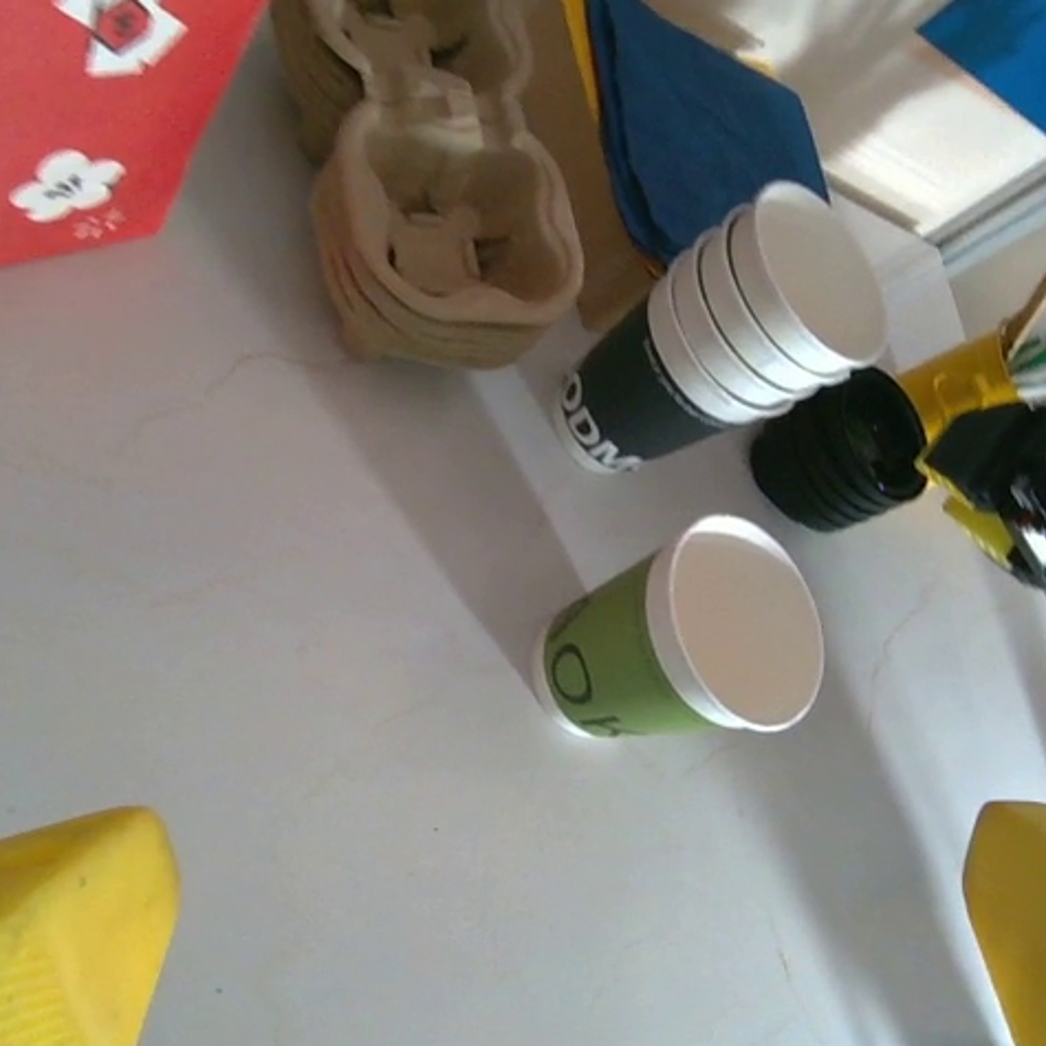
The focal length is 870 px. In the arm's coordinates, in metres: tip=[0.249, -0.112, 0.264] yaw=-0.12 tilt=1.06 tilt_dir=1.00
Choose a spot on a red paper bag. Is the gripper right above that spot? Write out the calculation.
Red paper bag: at (31, 131)
Where the gripper would land: (97, 916)
Error right in the image ~ -0.079 m
Error up in the image ~ 0.213 m
Image right, in the arm's axes = (cos(yaw), sin(yaw)) = (cos(-0.12), sin(-0.12)) = (0.993, -0.120)
Image up, in the arm's axes = (-sin(yaw), cos(yaw)) = (0.120, 0.993)
Move = error right * image right + error up * image up = -0.079 * (0.993, -0.120) + 0.213 * (0.120, 0.993) = (-0.053, 0.221) m
Target = tip + move = (0.249, -0.112) + (-0.053, 0.221) = (0.196, 0.109) m
Length of the move = sqrt((-0.053)**2 + 0.221**2) = 0.227 m
Lined up (within 0.02 m)? 0.227 >= 0.02, so no
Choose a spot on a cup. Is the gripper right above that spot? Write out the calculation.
Cup: at (701, 639)
Where the gripper would land: (97, 916)
Error right in the image ~ 0.169 m
Error up in the image ~ 0.094 m
Image right, in the arm's axes = (cos(yaw), sin(yaw)) = (cos(-0.12), sin(-0.12)) = (0.993, -0.120)
Image up, in the arm's axes = (-sin(yaw), cos(yaw)) = (0.120, 0.993)
Move = error right * image right + error up * image up = 0.169 * (0.993, -0.120) + 0.094 * (0.120, 0.993) = (0.179, 0.073) m
Target = tip + move = (0.249, -0.112) + (0.179, 0.073) = (0.428, -0.039) m
Length of the move = sqrt(0.179**2 + 0.073**2) = 0.193 m
Lined up (within 0.02 m)? 0.193 >= 0.02, so no
